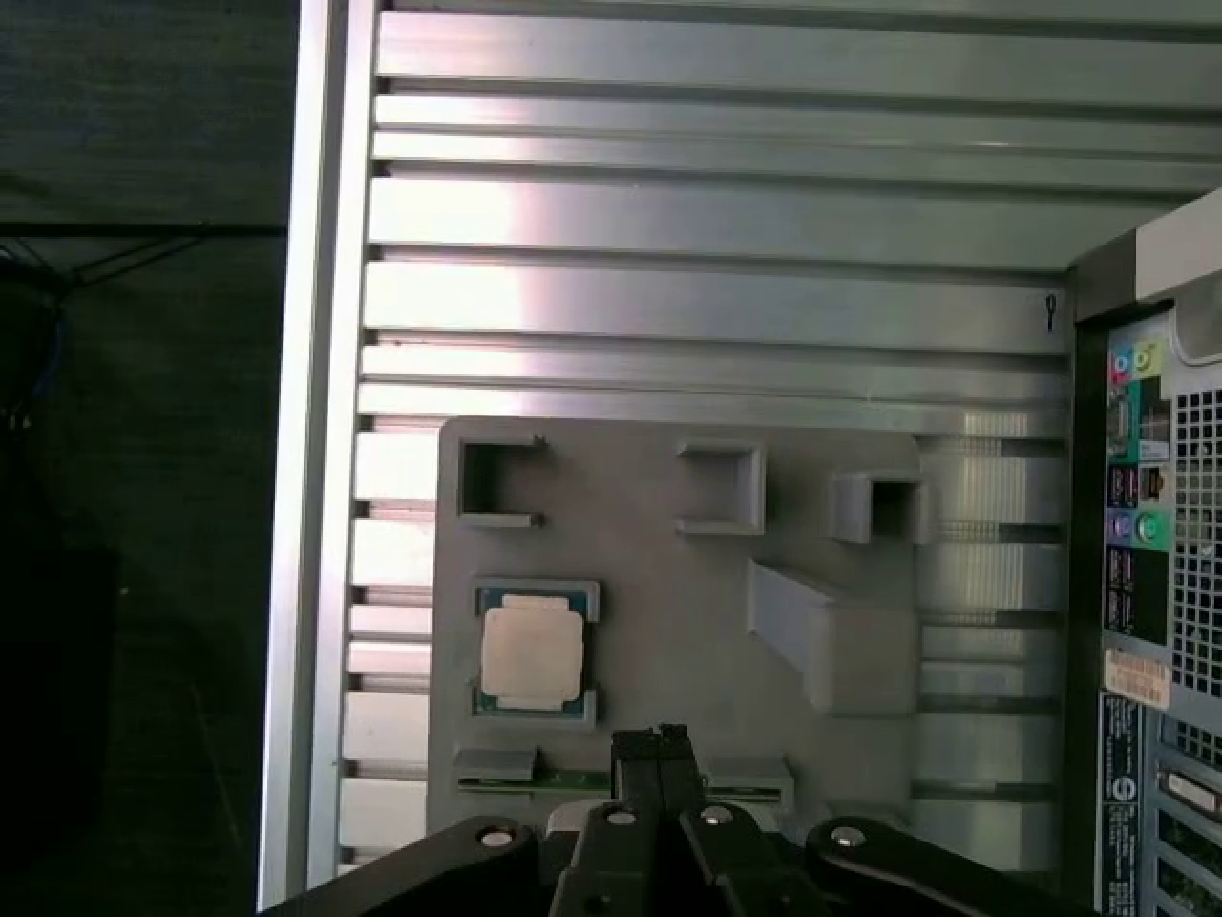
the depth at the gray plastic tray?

~33.9 cm

